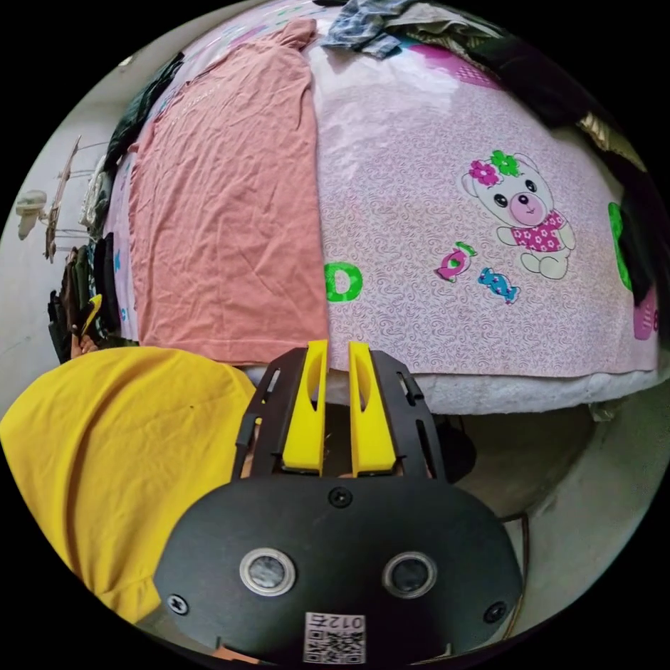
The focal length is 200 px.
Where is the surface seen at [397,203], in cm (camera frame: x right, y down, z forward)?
(5.2, -11.1, 14.3)

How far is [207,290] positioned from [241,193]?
0.422 feet

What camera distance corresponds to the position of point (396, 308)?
0.533 feet

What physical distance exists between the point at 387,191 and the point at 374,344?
13.5 centimetres

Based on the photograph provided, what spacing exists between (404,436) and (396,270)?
0.433 ft

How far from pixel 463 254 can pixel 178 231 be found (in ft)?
1.216

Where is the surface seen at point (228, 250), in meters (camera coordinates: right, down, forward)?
(-0.125, -0.099, 0.204)

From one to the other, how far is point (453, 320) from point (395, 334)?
0.053m

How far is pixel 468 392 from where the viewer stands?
164mm

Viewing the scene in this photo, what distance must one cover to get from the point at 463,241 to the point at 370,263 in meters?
0.081

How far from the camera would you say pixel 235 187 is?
18.2 cm

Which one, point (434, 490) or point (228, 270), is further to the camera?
point (228, 270)

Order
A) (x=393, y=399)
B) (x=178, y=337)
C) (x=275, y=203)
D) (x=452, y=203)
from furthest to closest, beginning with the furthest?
(x=178, y=337), (x=275, y=203), (x=452, y=203), (x=393, y=399)

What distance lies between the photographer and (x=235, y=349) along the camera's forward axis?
23.3 centimetres

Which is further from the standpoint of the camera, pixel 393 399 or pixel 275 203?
pixel 275 203

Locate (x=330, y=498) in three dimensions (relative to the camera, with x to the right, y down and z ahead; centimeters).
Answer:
(-0.1, 4.3, 4.2)

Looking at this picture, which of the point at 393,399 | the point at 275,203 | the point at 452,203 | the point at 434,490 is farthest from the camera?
the point at 275,203

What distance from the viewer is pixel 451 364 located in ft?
0.527

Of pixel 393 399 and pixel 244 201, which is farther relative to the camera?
pixel 244 201

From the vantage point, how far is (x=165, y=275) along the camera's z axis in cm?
25.8

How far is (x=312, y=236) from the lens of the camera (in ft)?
0.555

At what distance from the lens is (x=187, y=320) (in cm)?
25.9

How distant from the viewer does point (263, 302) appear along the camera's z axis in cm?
20.3
